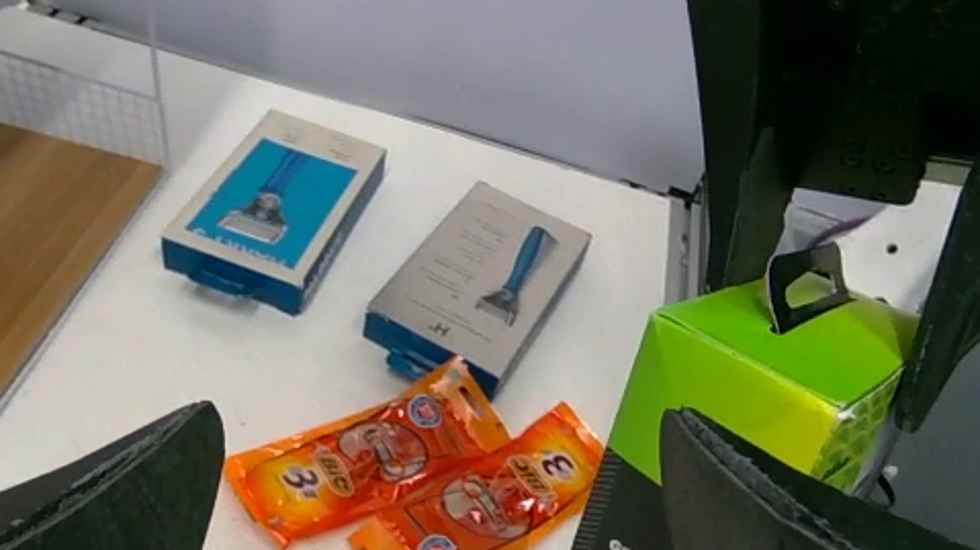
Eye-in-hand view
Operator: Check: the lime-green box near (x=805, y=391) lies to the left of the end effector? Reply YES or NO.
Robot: NO.
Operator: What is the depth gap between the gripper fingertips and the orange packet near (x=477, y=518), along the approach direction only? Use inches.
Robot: Still 5.9 in.
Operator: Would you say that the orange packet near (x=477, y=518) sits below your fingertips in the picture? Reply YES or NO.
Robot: YES.
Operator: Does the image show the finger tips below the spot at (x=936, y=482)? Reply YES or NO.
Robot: NO.
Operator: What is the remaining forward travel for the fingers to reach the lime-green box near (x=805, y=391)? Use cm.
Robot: It's 2.9 cm.
